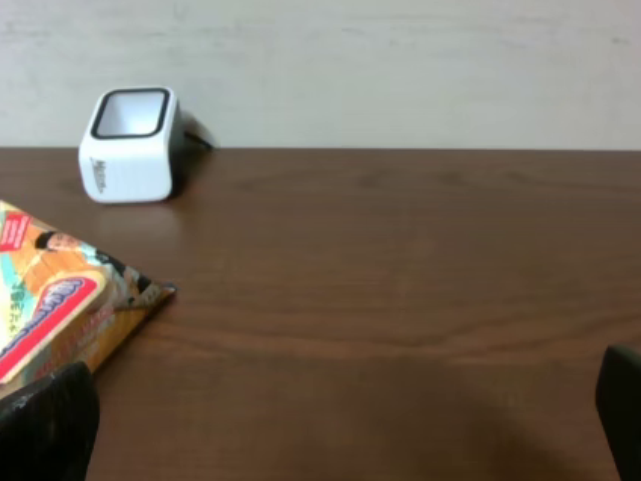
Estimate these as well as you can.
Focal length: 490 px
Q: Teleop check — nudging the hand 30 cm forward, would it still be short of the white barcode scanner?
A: Yes.
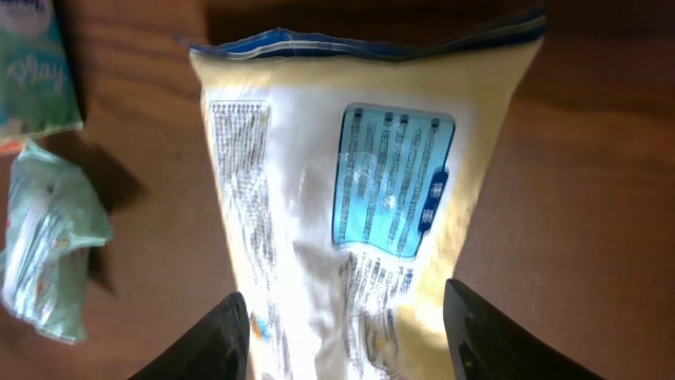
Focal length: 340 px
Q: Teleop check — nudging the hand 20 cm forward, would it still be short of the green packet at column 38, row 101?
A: No.
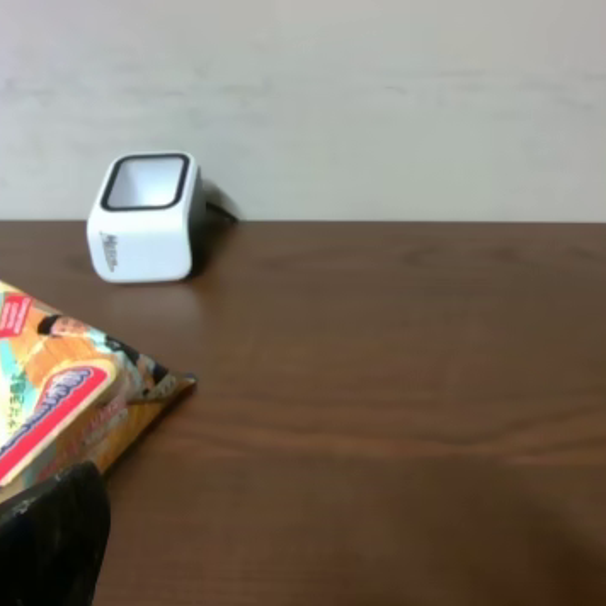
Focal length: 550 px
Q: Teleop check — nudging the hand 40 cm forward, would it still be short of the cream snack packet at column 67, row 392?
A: No.
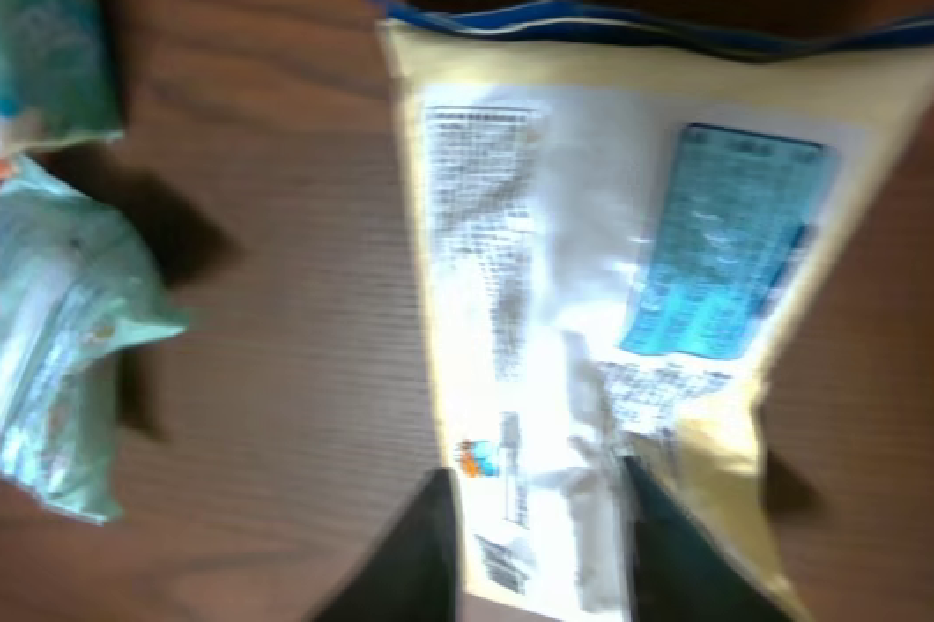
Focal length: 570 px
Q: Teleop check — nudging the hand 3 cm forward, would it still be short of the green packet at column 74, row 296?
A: Yes.
